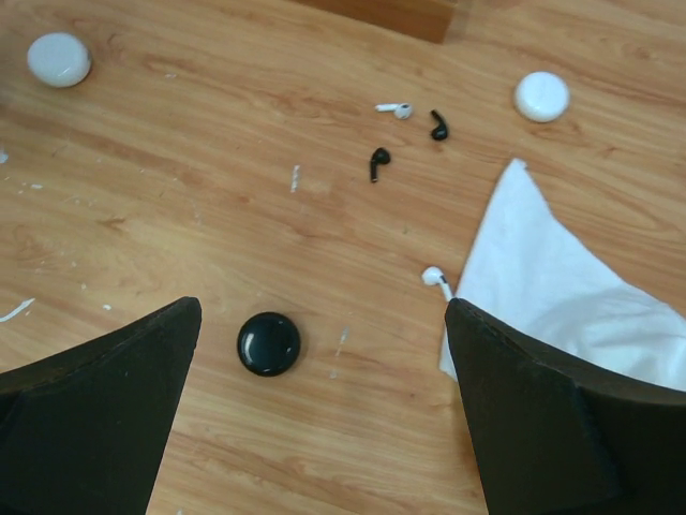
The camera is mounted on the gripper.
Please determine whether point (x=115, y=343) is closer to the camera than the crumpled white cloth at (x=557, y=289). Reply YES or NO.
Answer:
YES
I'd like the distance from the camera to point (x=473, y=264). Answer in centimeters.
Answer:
around 35 cm
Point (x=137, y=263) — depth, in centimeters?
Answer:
around 34 cm
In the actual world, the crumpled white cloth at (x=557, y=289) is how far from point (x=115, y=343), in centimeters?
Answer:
around 35 cm
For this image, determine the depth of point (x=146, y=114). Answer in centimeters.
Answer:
around 38 cm
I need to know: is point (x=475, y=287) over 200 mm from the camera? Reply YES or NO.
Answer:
YES
